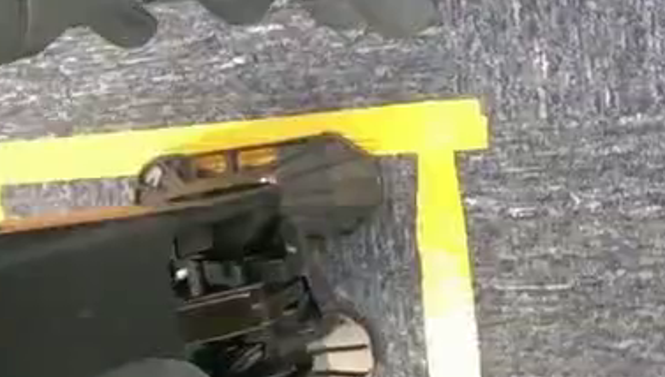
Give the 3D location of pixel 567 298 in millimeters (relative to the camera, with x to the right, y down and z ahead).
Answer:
(166, 78, 561)

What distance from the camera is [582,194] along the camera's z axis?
548 millimetres

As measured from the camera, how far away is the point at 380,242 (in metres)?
0.574

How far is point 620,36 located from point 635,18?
0.015 m

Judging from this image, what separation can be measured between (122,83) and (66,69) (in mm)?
49

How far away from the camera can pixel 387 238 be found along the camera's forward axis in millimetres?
573

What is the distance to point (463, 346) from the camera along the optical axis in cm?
57.7

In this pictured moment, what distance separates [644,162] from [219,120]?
1.004ft

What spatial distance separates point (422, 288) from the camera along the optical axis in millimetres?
575

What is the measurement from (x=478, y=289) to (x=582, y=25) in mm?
201

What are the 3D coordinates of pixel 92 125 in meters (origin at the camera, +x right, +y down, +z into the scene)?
(-0.195, -0.051, 0.595)

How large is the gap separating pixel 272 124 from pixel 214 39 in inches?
3.10

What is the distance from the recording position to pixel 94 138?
59.8 cm

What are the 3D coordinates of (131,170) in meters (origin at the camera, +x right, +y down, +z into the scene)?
(-0.164, -0.015, 0.601)

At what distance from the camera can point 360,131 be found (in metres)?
0.564

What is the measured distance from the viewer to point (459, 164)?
55.7cm

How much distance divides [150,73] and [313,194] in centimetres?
16.3

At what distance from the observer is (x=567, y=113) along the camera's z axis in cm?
54.1
